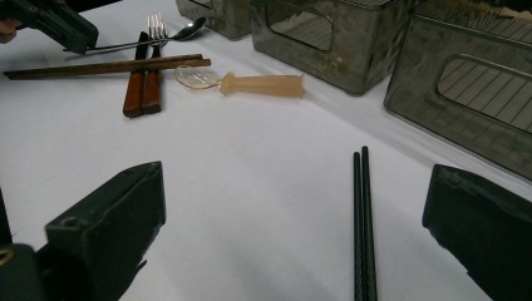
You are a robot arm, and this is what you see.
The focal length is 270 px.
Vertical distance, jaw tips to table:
6cm
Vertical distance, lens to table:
15cm
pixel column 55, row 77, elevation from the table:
0cm
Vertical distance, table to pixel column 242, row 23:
2cm
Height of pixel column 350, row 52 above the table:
4cm
